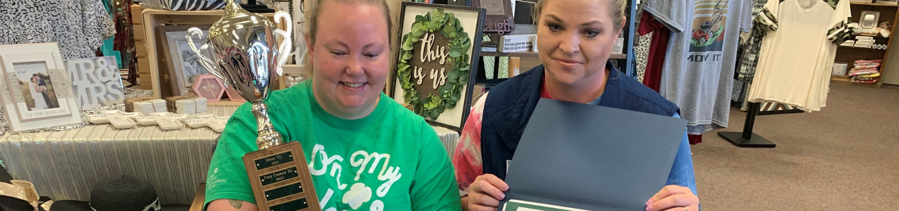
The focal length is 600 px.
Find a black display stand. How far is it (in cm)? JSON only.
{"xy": [748, 131], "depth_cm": 346.7}
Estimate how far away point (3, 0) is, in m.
1.952
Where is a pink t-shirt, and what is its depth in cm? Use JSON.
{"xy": [473, 145], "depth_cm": 124.1}
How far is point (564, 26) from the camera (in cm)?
101.1
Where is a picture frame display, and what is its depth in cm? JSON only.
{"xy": [180, 57], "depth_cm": 207.6}
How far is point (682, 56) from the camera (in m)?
2.397
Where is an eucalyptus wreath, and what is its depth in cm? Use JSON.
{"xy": [455, 58], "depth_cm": 161.6}
